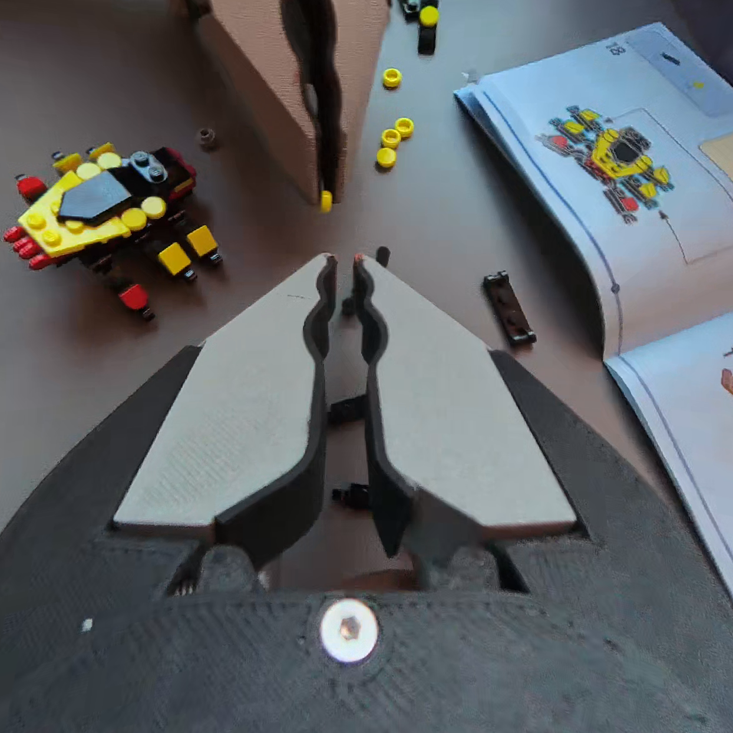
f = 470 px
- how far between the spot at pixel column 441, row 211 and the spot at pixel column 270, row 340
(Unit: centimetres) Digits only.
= 11.6
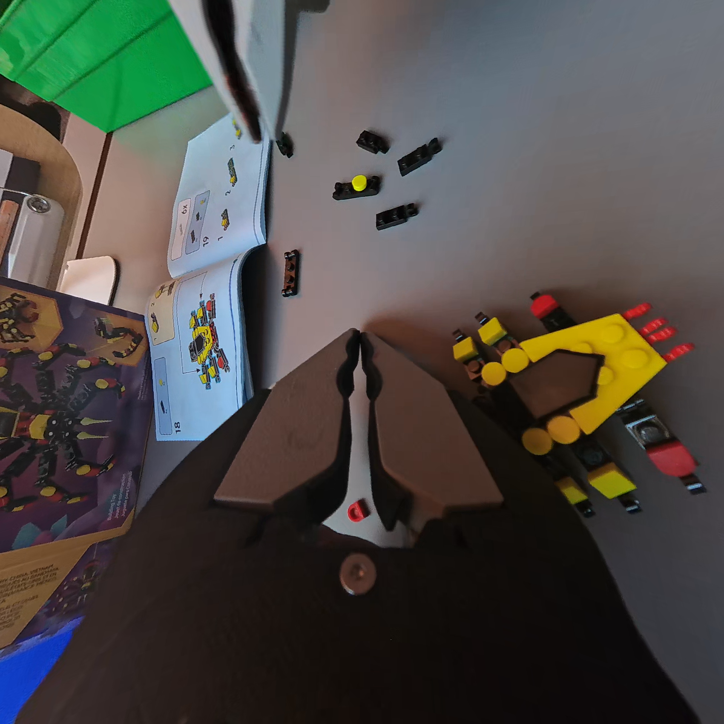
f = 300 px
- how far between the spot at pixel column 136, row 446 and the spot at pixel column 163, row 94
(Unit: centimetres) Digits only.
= 32.9
